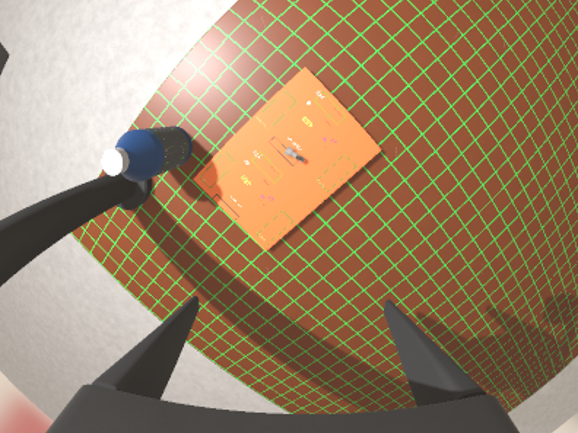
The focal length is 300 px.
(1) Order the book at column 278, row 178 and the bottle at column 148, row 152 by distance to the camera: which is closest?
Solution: the bottle
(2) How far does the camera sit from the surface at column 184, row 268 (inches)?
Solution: 20.2 inches
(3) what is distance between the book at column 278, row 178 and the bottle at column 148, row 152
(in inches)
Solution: 7.4 inches
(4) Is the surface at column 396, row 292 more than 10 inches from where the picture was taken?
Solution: yes
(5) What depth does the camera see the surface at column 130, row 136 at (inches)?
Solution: 12.5 inches
